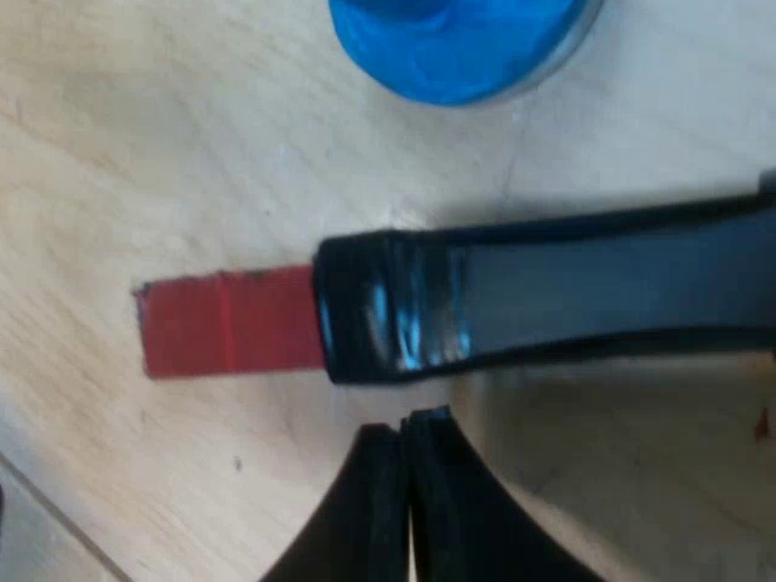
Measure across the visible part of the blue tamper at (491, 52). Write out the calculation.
Real span ≈ 3.9 cm
Edges: (347, 52), (570, 52)
Apparent span = 570 − 347 = 223 px
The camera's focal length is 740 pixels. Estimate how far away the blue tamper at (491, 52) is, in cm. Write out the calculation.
Depth = focal length × real span / apparent span = 740 × 3.9 / 223 = 12.9 cm
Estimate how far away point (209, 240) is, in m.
0.179
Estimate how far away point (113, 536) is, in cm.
21.3
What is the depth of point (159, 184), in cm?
18.7
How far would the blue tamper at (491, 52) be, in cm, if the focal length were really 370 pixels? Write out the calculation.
Depth = focal length × real span / apparent span = 370 × 3.9 / 223 = 6.5 cm
